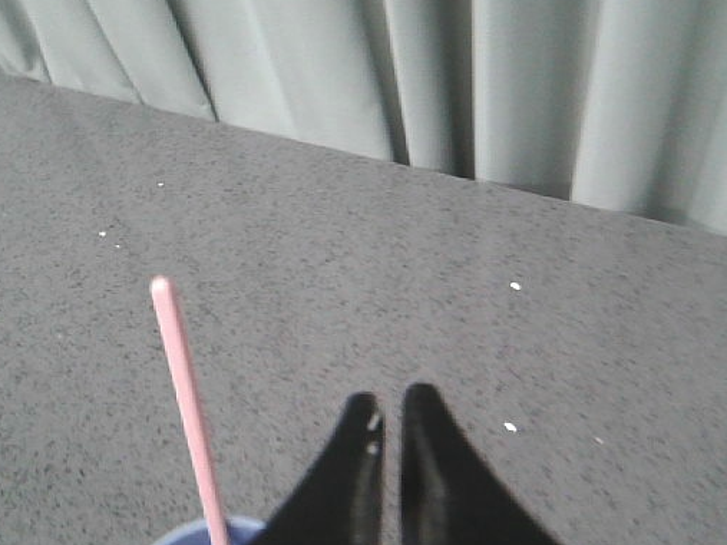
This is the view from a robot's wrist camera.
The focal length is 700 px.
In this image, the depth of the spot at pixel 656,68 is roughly 0.46 m.
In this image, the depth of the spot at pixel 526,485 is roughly 0.40 m.
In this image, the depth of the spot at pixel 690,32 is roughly 0.44 m.
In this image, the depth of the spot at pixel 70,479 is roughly 0.44 m.
